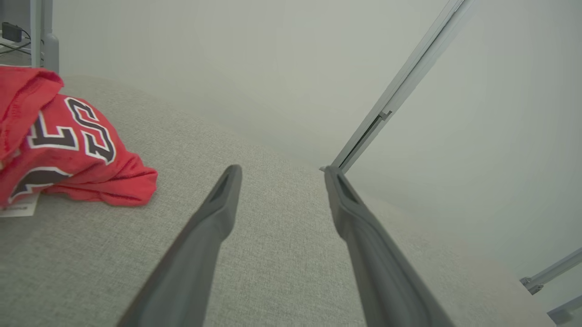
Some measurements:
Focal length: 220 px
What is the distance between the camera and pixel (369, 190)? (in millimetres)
817 mm.
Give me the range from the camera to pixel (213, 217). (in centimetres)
7.7 cm.
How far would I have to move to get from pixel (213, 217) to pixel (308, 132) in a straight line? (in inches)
26.2 in.
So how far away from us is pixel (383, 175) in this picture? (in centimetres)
78.6 cm.
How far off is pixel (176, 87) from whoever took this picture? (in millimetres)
686 mm.
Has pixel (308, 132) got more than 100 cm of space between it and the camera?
No.
